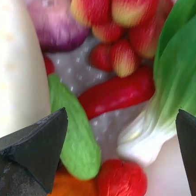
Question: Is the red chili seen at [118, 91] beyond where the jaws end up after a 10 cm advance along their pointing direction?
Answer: No

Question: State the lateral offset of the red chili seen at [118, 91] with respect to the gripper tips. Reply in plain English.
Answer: For the red chili seen at [118, 91]: 0.5 cm left.

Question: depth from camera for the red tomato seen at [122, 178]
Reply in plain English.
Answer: Around 20.3 cm.

